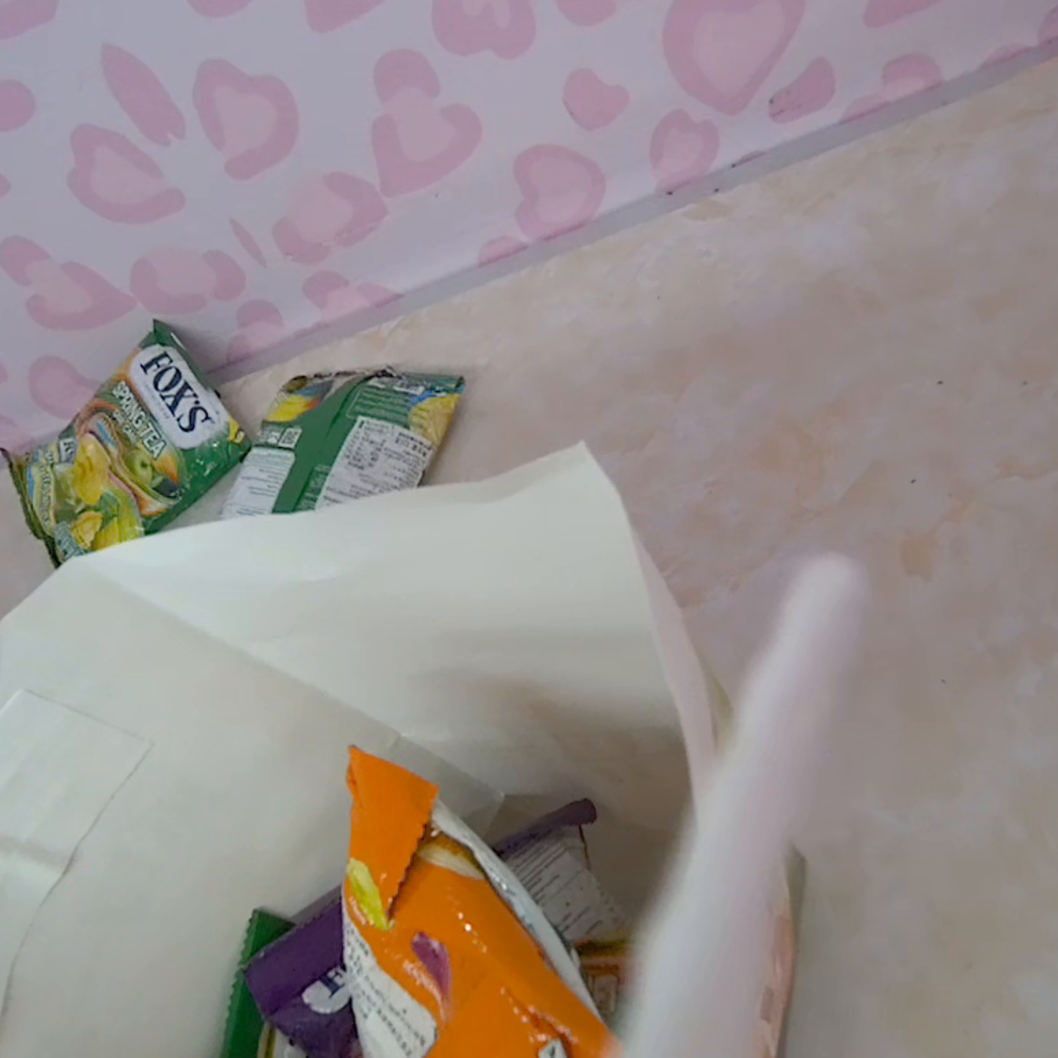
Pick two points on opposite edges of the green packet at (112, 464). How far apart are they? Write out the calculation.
Physical span ≈ 14.4 cm
Edges: (34, 533), (206, 384)
Apparent span = √((206 − 34)² + (533 − 384)²) = 228 px
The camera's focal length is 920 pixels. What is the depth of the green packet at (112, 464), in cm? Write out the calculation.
Distance from the camera = focal length × physical span ÷ apparent span = 920 × 14.4 ÷ 228 = 58.1 cm
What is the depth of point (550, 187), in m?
0.56
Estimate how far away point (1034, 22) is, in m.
0.49
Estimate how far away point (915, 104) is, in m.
0.51
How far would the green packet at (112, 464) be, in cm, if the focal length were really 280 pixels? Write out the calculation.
Distance from the camera = focal length × physical span ÷ apparent span = 280 × 14.4 ÷ 228 = 17.7 cm
